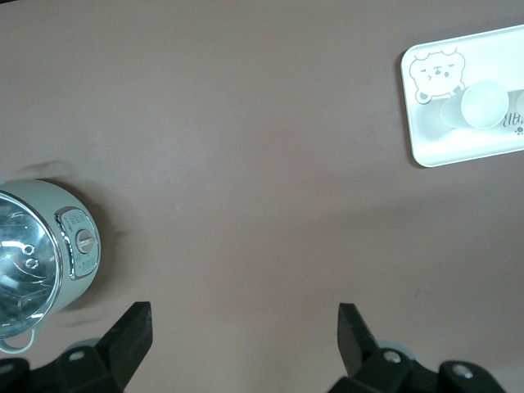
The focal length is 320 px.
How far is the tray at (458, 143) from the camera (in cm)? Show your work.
Real span ≈ 22.1 cm
Opposite edges: (458, 38), (480, 157)
Apparent span = √((480 − 458)² + (157 − 38)²) = 121 px
Depth = focal length × real span / apparent span = 320 × 22.1 / 121 = 58.4 cm
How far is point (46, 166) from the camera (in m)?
0.594
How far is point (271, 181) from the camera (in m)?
0.599
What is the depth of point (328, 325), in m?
0.630
